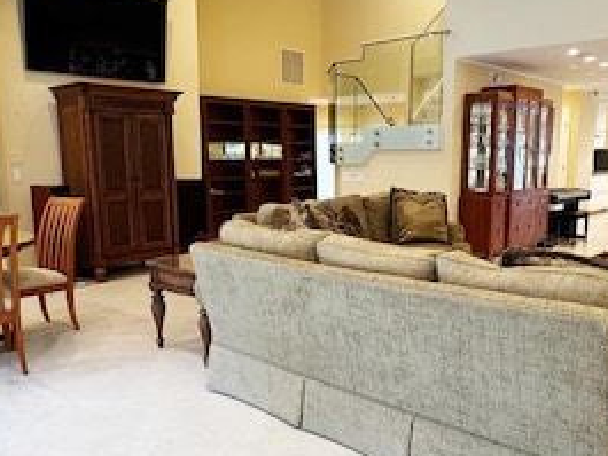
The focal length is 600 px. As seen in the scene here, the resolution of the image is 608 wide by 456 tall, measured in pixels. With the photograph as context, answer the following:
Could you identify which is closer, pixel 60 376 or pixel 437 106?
pixel 60 376

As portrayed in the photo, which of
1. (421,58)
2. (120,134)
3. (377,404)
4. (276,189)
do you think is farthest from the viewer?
(276,189)

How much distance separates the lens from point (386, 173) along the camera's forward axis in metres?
7.72

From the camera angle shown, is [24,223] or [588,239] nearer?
[24,223]

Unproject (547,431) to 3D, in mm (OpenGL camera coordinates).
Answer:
(842, -713, -2026)

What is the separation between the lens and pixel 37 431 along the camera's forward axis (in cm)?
294

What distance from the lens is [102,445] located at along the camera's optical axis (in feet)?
9.12

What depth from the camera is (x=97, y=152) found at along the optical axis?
5.96 meters

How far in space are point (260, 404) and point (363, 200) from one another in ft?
10.2

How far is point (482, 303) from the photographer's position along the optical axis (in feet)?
6.81

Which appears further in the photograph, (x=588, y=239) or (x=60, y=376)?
(x=588, y=239)

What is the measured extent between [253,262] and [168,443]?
95 cm

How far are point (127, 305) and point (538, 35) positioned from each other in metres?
4.76

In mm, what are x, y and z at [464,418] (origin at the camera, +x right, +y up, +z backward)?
(616, -737, -2250)

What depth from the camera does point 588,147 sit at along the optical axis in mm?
11047

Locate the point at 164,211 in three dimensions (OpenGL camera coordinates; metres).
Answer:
(-1.54, 0.15, -6.60)

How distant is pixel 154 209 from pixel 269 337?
3.91 meters

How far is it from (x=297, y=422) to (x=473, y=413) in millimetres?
984

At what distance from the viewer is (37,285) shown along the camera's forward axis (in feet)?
13.3

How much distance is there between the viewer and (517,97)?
724 cm

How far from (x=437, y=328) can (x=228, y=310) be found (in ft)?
4.28

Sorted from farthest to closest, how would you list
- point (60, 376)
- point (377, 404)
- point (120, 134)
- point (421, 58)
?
point (421, 58)
point (120, 134)
point (60, 376)
point (377, 404)

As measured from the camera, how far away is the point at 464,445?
2.26 metres
